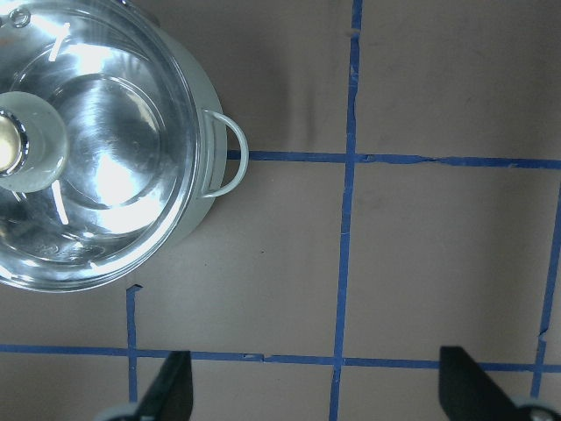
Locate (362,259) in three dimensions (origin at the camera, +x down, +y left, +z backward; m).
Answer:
(0.058, -0.087, -0.459)

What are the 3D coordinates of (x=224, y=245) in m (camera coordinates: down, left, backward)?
(0.042, 0.069, -0.459)

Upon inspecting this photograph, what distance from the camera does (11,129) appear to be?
0.252 metres

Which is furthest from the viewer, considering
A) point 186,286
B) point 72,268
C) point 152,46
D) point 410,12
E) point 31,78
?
point 186,286

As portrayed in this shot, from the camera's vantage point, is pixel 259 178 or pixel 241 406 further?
pixel 241 406

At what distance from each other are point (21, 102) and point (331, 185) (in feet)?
0.959

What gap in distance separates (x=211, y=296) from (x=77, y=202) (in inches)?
6.91

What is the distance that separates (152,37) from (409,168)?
0.286m

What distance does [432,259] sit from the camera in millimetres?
457

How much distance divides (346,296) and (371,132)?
0.615ft

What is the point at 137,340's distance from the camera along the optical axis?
1.572 ft

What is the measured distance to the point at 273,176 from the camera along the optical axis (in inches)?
17.59

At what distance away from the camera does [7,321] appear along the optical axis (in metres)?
0.479

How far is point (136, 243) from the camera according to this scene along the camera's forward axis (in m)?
0.333

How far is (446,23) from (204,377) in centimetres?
47.9

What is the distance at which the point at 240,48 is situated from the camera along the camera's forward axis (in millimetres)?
428

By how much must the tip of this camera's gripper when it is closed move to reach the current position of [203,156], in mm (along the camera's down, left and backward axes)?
(-102, 78, -172)

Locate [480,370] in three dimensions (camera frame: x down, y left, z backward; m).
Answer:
(0.051, -0.061, -0.126)

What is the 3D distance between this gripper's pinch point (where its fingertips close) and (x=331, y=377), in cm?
35.3

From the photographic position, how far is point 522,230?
17.71 inches

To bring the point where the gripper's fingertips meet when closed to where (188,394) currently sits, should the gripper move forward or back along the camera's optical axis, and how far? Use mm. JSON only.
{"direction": "back", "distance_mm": 20}

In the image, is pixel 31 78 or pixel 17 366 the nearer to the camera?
pixel 31 78

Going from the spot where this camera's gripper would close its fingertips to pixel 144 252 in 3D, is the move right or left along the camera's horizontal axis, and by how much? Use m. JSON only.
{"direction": "left", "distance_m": 0.127}

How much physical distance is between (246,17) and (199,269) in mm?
280

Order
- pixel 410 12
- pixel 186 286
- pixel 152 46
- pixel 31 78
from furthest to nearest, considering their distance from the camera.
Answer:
pixel 186 286 > pixel 410 12 > pixel 31 78 > pixel 152 46

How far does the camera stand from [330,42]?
1.395 ft

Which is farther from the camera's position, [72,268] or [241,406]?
[241,406]
